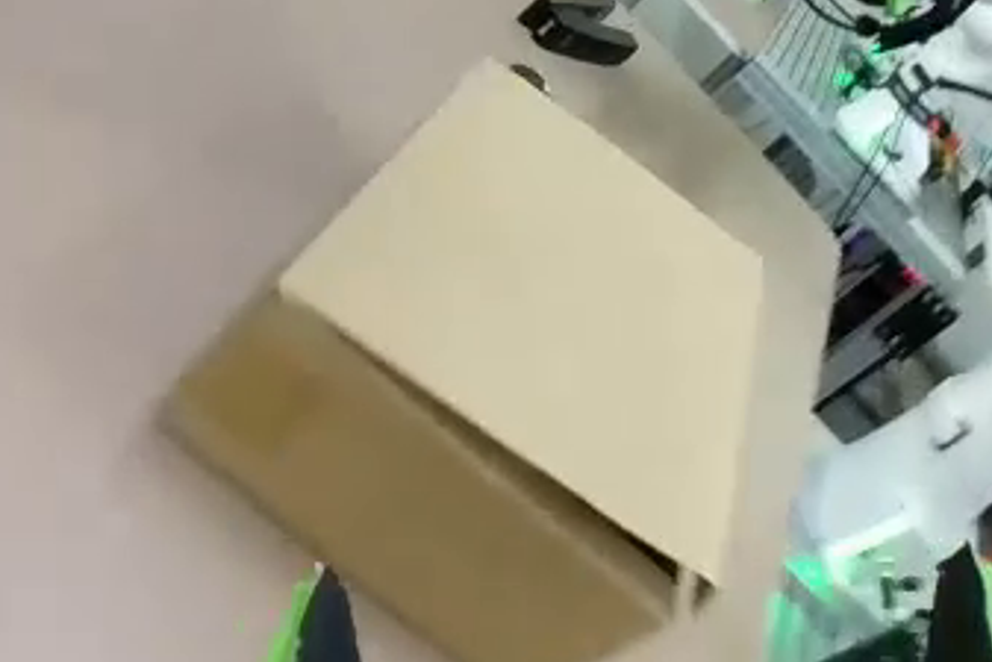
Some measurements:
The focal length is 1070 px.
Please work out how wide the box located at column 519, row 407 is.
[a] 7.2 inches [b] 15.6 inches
a
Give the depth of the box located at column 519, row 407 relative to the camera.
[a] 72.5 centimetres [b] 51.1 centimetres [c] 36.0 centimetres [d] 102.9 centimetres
c
